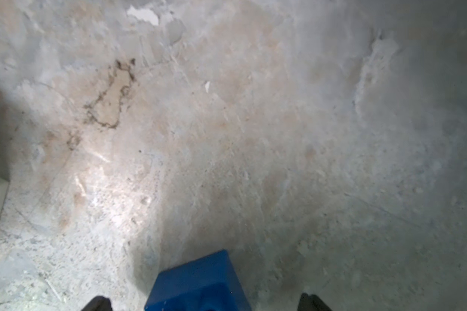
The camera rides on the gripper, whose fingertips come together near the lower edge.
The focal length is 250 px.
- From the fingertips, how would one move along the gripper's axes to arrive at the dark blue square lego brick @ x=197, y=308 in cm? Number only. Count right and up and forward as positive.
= -0.2, 0.8, -0.5
